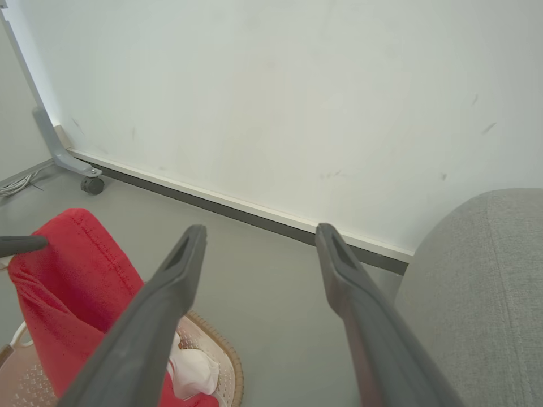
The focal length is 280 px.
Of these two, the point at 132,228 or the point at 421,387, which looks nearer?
the point at 421,387

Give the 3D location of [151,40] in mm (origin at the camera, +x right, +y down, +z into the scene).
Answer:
(-255, -344, 598)

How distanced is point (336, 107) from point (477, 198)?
26.8 centimetres

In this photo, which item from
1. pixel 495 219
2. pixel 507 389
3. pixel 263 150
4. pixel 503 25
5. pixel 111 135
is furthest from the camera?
pixel 111 135

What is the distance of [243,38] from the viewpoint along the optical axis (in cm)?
50.9

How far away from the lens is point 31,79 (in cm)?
77.4

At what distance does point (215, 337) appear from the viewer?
35.2 centimetres

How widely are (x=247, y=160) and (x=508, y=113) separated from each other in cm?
46.8

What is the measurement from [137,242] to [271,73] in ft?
1.711

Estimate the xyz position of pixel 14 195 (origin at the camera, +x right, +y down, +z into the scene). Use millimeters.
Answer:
(-839, -27, 865)

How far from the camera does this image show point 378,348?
0.060m

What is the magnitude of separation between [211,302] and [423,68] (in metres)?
0.554

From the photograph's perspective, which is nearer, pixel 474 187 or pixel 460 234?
pixel 460 234

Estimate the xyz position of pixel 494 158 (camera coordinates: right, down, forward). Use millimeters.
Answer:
(344, -70, 422)

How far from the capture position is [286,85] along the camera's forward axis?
51.6 centimetres

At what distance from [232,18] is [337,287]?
553 mm

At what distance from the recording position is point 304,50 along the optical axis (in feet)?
1.551

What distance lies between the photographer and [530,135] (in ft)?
1.270

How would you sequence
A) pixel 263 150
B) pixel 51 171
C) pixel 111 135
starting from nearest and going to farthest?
pixel 263 150 < pixel 111 135 < pixel 51 171

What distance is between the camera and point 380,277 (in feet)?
1.907

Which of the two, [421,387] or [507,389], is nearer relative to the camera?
[421,387]

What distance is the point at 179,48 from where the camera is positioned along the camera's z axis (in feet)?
1.892

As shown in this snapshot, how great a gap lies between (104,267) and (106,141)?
73.6 centimetres
